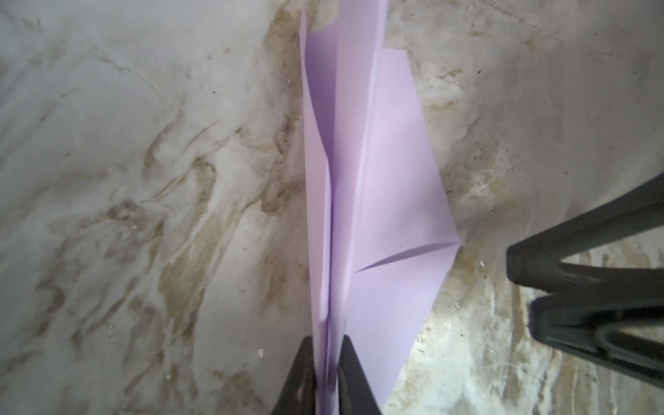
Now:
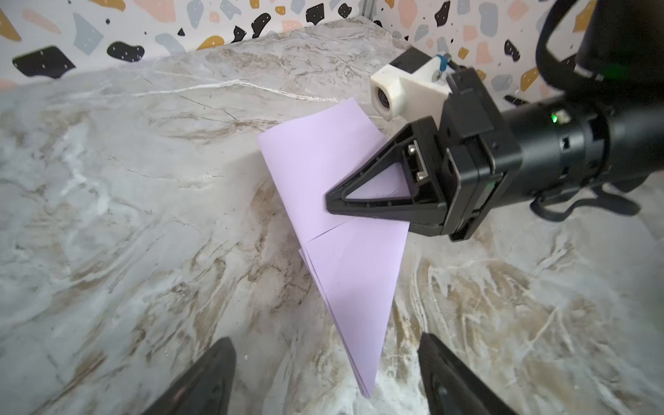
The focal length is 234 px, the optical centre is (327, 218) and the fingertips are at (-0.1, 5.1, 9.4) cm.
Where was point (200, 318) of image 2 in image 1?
[172, 276]
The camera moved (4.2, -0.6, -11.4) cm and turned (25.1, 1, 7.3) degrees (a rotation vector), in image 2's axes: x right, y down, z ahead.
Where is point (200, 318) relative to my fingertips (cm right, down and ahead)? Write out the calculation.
Match in image 1: (172, 276)
Lens distortion: small
Without the rotation = (172, 276) rotated by (-25.1, -1, -7.3) degrees = (140, 438)
Disparity in y = 438 - 318 = 120 px
Pixels from centre = 438 - 218 = 220 px
Depth = (focal length × move down - pixels from centre × move ahead) / disparity = (234 × (-0.6) - 220 × (-11.4)) / 120 = (-140.4 - (-2508)) / 120 = 2367.6 / 120 = 19.7 cm
Right of the camera ≈ -10.7 cm
Down from the camera ≈ 7.9 cm
Offset = (right, down, depth) - fingertips = (-10.7, 7.9, 19.7) - (-0.1, 5.1, 9.4) = (-10.6, 2.8, 10.3) cm
Would closing now pinch that exact spot? no
